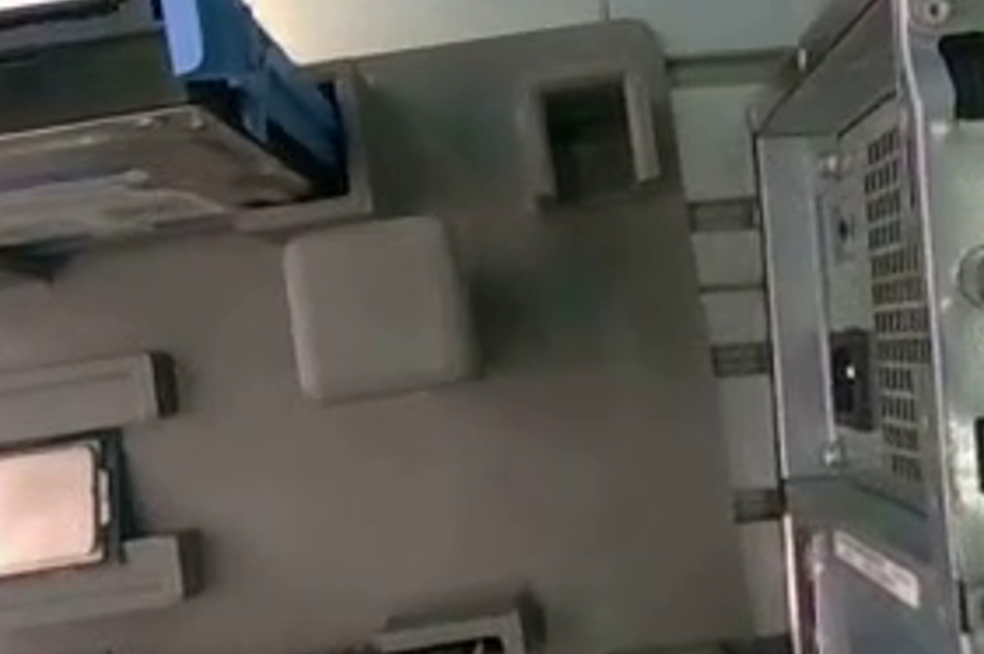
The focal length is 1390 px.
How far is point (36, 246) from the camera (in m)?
0.346
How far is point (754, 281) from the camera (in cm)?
38.1
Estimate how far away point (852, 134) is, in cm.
32.2
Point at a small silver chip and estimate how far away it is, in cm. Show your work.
Pixel: (47, 498)
Edge pixels: (35, 450), (50, 572)
Span in the image = √((50 - 35)² + (572 - 450)²) = 123 px
Physical span ≈ 3.2 cm
Depth = focal length × physical span / span in the image = 1390 × 3.2 / 123 = 36.2 cm
